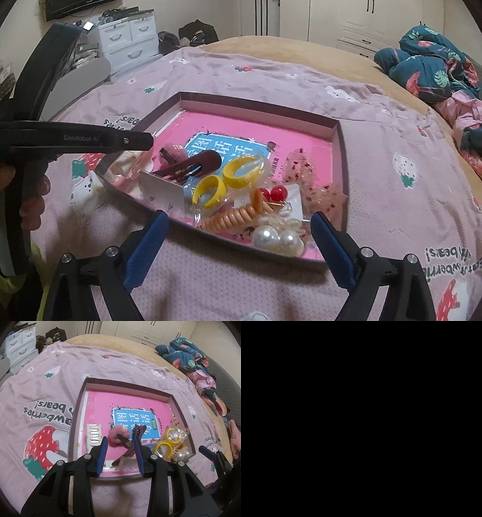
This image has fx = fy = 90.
**Question:** Which one is closer to the lens, the white comb at (x=93, y=436) or the strawberry blanket at (x=45, y=396), in this image?
**Answer:** the white comb

**Question:** At what distance from the camera does the spot at pixel (x=126, y=496) appear? Roughly is fine. Don't use digits.
**Answer:** twelve centimetres

**Question:** Is the spot at pixel (x=117, y=405) more in the foreground than the pompom clip at (x=119, y=435)?
**Answer:** nope

**Question:** Camera-to-spot at pixel (x=67, y=452) range? Roughly is fine. Don't use digits.
**Answer:** eleven centimetres

**Question:** What's the range from the camera to the tray at (x=128, y=385)? Roughly is fine. Don't use digits.
**Answer:** twenty-six centimetres

**Question:** What distance separates the maroon clip at (x=139, y=433) from the camera? Roughly is fine. Don't use digits.
**Answer:** eighteen centimetres

